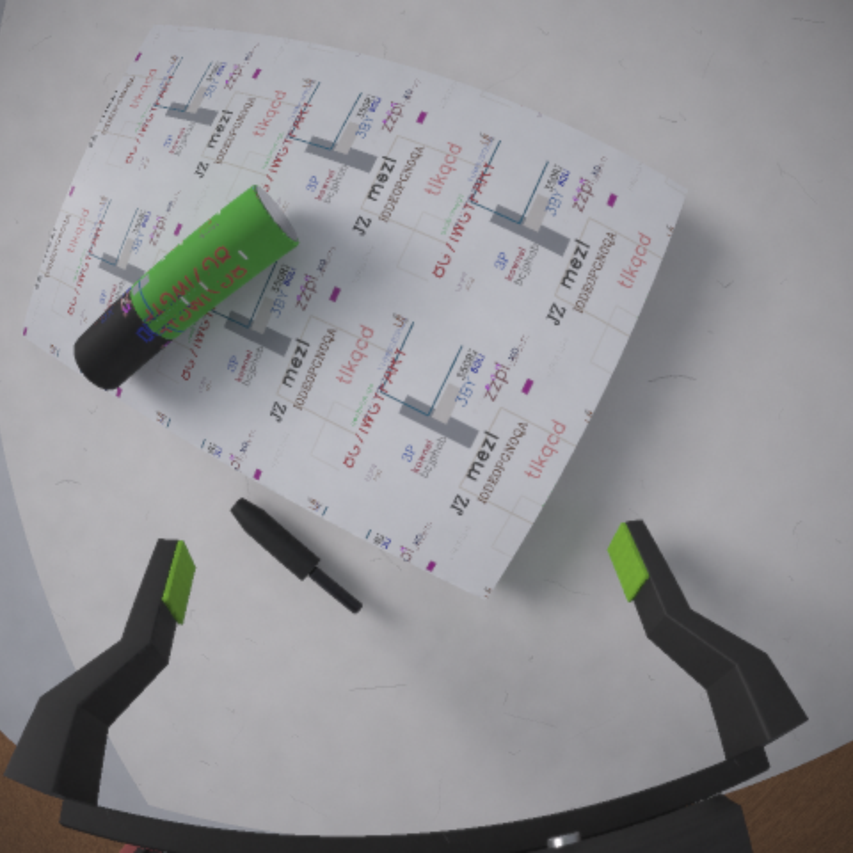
- Measure how far the battery is from the gripper's fingertips. Use mm. A rough figure will do. Return JSON.
- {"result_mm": 81}
- Measure how far the surface at (288, 546) is from the gripper's fingertips. Use mm. A rough figure will do. Return JSON.
- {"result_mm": 38}
- Measure how far the book is from the gripper's fingertips. Use mm. A rough figure will do. Return JSON.
- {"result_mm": 61}
- Measure how far the plug is from the gripper's fingertips. Use mm. A rough figure will do. Return JSON.
- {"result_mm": 38}
- Measure how far the surface at (84, 342) is from the gripper's fingertips. Use mm. A rough figure will do. Return JSON.
- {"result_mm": 99}
- Measure how far the surface at (297, 182) is from the gripper's fingertips. Use mm. A rough figure will do. Return JSON.
- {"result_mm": 96}
